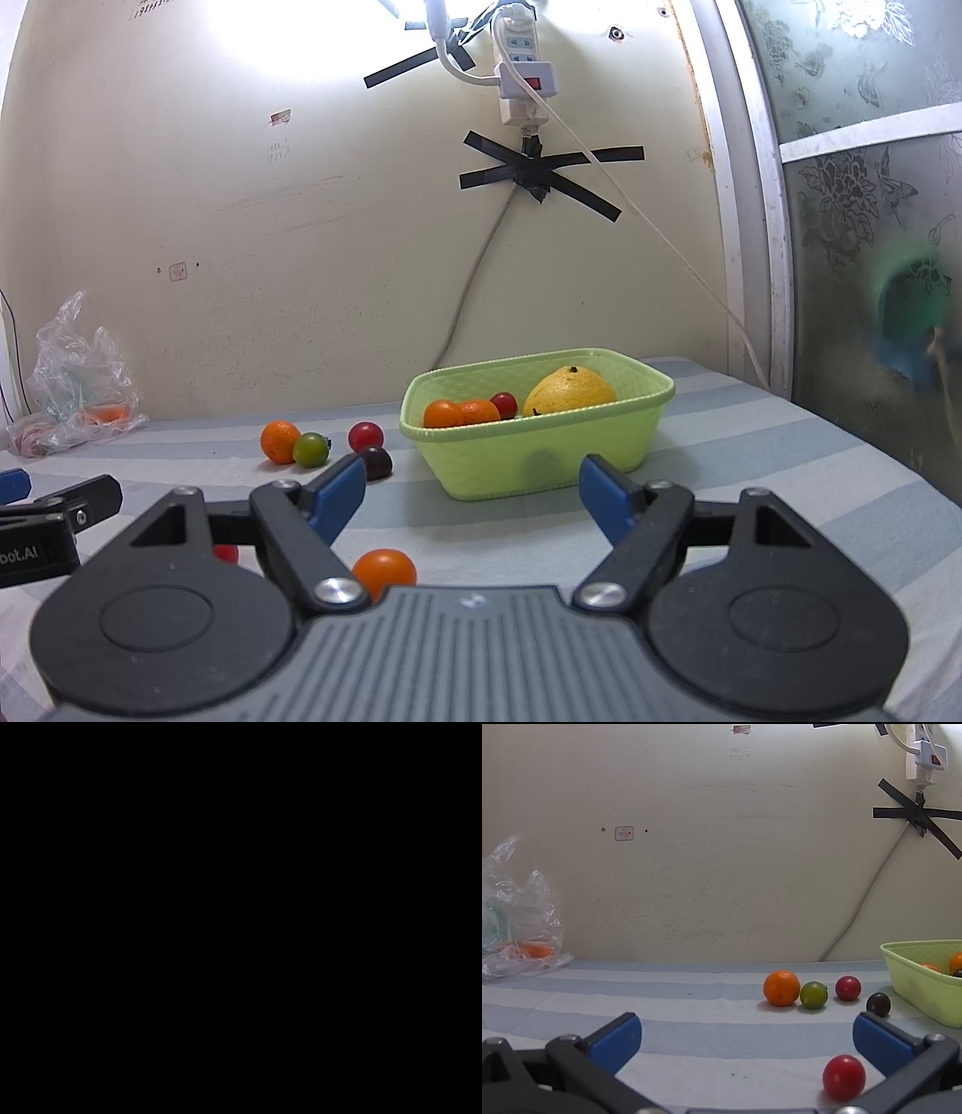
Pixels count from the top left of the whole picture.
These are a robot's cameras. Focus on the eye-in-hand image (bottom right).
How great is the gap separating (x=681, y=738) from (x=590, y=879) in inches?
10.88

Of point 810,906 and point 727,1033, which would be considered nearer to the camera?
point 727,1033

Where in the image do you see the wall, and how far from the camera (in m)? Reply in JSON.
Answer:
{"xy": [675, 806], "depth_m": 0.516}

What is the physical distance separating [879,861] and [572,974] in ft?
1.679

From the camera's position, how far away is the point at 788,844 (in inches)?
20.26

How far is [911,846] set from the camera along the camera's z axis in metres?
0.501

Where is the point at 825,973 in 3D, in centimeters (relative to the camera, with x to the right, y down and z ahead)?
(14.5, 7.6, 45.5)

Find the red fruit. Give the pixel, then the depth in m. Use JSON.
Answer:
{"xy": [844, 1076], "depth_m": 0.175}

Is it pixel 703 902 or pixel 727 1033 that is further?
pixel 703 902

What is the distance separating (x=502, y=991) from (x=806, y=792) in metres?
0.531

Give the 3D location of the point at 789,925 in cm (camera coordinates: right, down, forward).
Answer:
(10.7, 1.1, 53.3)

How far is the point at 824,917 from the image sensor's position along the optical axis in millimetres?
528

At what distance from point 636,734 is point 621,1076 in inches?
20.28

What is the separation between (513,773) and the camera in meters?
0.518

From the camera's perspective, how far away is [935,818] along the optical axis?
0.490 meters

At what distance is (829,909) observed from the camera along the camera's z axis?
526 mm

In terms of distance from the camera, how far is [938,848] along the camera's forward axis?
1.632 feet

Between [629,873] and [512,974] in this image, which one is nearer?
[512,974]

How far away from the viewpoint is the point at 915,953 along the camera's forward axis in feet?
1.237
